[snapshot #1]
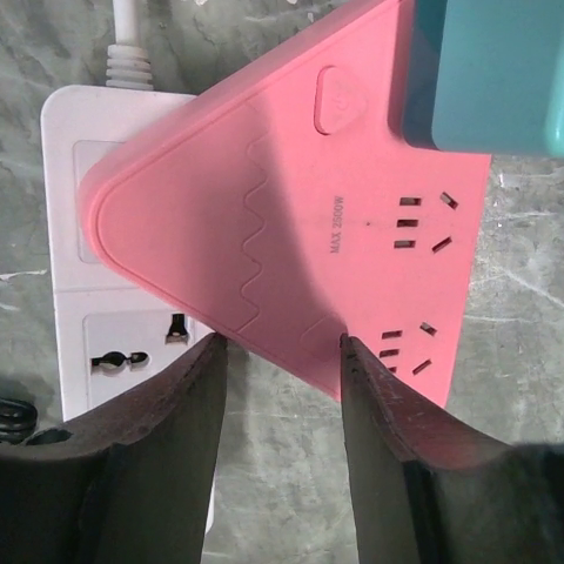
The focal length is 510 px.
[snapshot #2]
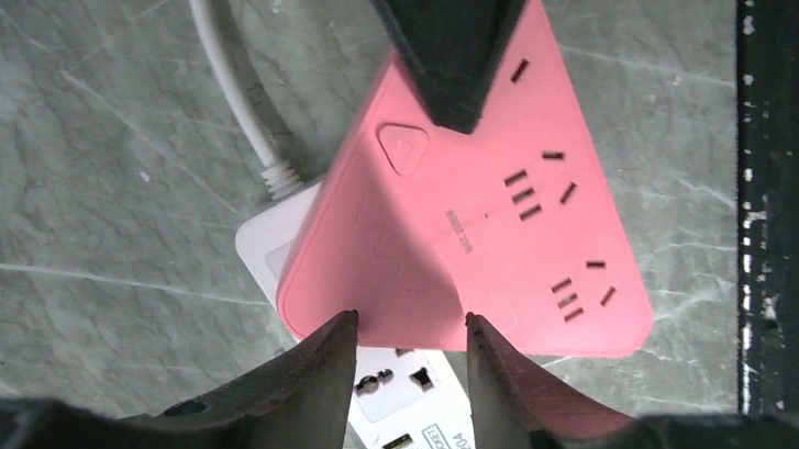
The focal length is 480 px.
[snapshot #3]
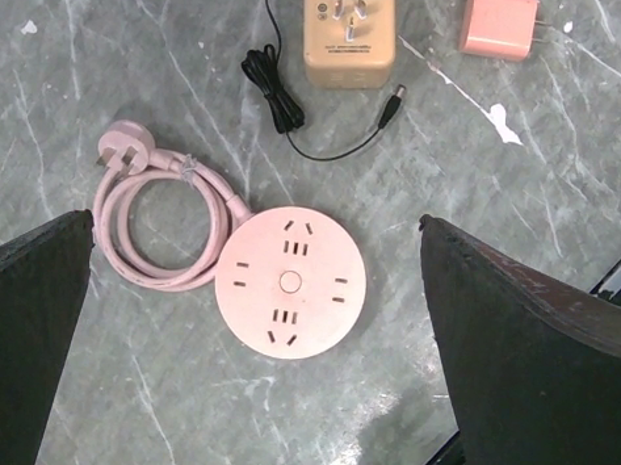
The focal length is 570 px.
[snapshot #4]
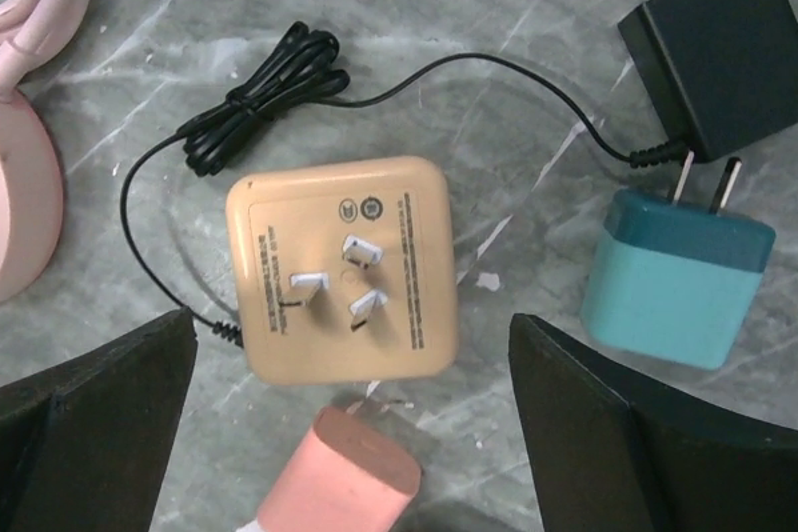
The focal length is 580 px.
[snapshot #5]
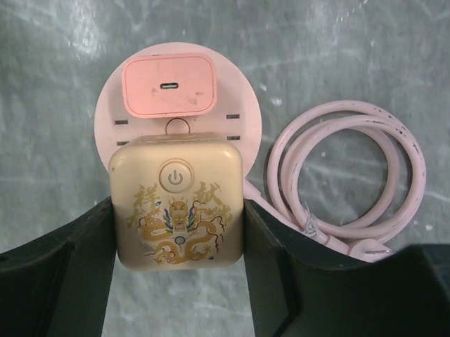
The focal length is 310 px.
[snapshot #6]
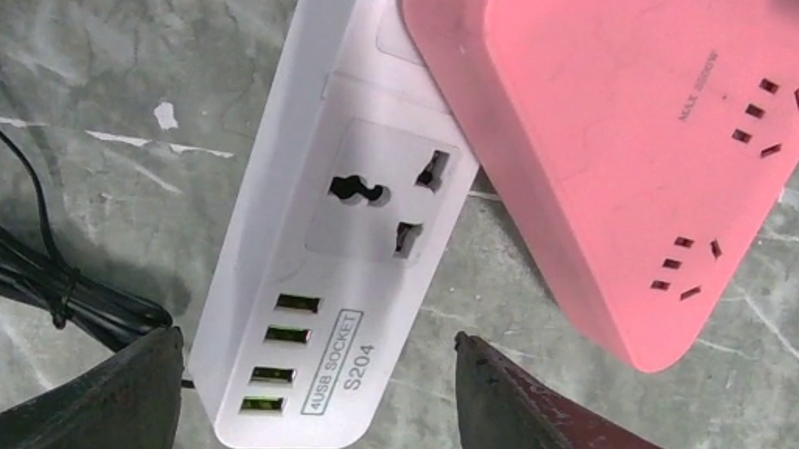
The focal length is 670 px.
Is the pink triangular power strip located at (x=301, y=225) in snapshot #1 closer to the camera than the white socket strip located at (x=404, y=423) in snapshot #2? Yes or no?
yes

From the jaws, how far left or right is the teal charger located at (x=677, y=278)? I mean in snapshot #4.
9.1 cm to the right

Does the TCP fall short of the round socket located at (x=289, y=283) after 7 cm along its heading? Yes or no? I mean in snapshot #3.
yes

